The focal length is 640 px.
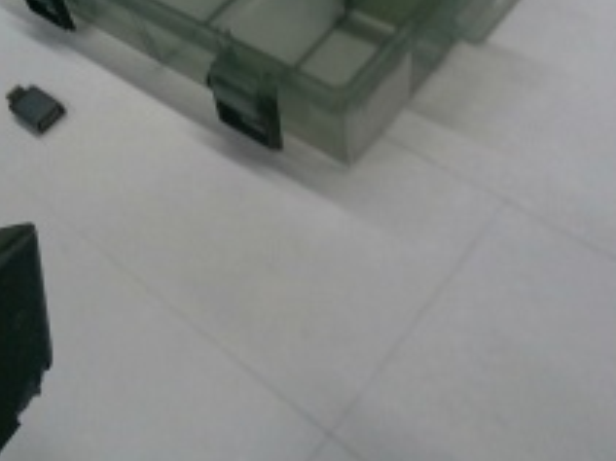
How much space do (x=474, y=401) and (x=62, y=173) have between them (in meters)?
0.17

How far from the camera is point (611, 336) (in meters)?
0.18

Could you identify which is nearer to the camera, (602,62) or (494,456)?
(494,456)

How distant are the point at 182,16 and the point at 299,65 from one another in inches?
2.13

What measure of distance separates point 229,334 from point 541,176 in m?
0.11

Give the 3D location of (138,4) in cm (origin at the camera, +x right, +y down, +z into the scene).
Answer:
(-5.9, -7.9, 21.8)

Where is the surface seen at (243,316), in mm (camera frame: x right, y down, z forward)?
(-20, 27, 199)

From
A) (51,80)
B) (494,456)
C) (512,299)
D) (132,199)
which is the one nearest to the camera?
(494,456)

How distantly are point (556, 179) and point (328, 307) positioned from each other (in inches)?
3.36

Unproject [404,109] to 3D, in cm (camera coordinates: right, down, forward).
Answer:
(3.5, -4.4, 22.9)

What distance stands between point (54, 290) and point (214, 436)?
3.03 inches

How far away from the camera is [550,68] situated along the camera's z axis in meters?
0.23

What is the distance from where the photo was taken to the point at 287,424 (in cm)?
18.1

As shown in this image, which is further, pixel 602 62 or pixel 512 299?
pixel 602 62

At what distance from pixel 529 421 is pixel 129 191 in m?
0.15

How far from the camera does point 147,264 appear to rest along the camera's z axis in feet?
0.70

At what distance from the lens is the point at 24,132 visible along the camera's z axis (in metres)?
0.25

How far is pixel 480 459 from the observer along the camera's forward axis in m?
0.17

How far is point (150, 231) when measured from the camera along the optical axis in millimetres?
219

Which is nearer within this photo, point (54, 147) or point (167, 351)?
point (167, 351)

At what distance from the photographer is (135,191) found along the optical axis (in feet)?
0.75

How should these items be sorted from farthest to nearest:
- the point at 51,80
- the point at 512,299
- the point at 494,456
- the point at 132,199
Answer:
the point at 51,80 → the point at 132,199 → the point at 512,299 → the point at 494,456

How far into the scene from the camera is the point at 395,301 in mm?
195
